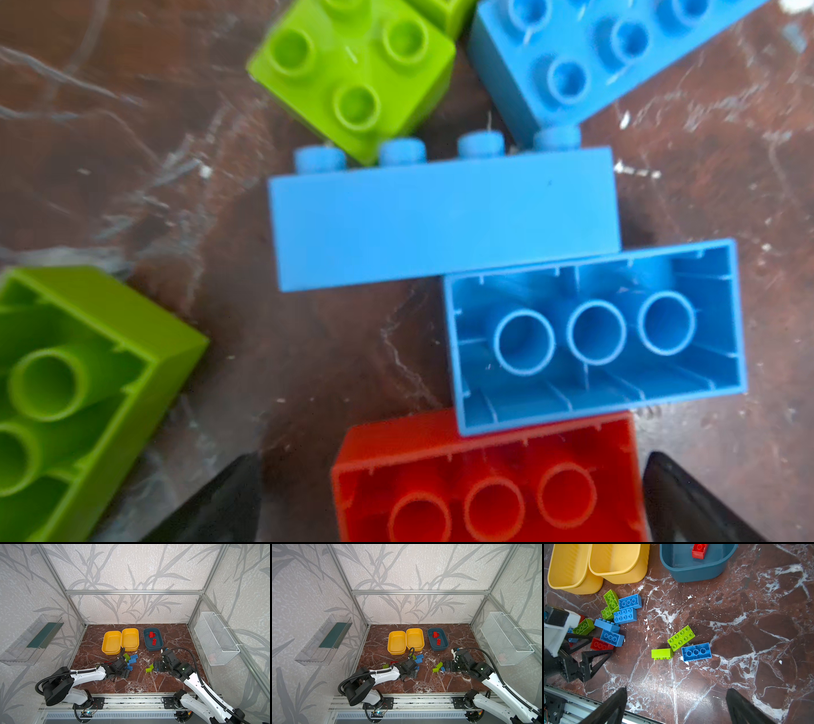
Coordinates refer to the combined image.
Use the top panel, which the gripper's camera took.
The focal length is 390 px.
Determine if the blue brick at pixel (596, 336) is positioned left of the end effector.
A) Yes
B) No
B)
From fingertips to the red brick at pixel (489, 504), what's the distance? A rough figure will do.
1cm
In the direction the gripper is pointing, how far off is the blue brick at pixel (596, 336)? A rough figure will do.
1cm
